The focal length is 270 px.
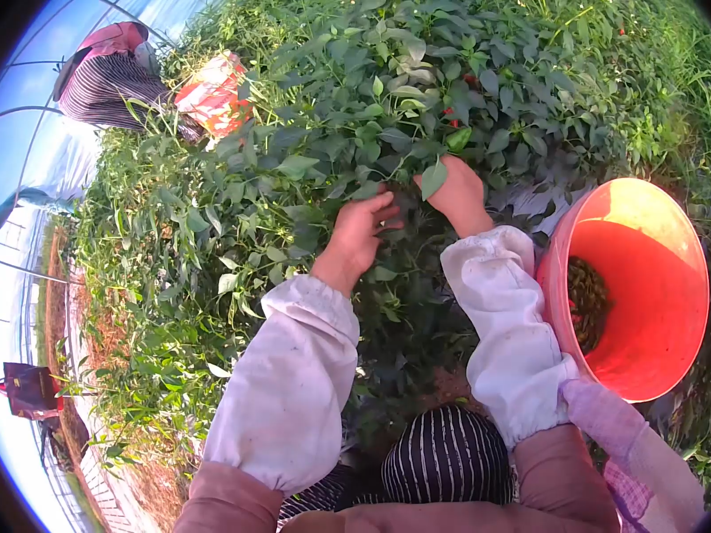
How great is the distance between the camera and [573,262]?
497 millimetres

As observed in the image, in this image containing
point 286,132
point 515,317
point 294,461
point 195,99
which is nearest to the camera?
point 294,461

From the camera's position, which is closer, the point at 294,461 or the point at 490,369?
the point at 294,461

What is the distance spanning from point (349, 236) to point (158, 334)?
14.94 inches

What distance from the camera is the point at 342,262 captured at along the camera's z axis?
1.131ft

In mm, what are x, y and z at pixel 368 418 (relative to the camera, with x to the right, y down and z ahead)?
(24, 337, 536)

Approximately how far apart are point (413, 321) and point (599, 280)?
50.8cm

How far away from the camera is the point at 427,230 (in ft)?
1.414

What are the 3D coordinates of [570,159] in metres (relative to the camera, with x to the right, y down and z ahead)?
(0.470, -0.240, 0.425)

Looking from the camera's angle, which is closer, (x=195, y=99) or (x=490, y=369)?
(x=490, y=369)

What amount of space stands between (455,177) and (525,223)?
0.332 meters

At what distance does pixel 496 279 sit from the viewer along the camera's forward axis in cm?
27.7

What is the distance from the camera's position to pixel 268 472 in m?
0.183

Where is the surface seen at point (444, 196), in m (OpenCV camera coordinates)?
(0.115, -0.092, 0.333)

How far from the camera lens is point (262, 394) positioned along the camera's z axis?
23.6 cm

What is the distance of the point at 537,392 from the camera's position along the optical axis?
0.201 m

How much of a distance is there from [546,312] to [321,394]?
28.2 centimetres

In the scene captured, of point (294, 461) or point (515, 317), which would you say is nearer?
point (294, 461)

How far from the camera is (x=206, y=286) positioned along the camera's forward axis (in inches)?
21.65

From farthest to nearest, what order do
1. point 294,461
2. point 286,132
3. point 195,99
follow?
point 195,99
point 286,132
point 294,461

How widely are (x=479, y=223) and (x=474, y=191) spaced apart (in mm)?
46

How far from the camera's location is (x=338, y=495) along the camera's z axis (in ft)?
1.209

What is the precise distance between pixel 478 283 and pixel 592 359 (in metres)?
0.436
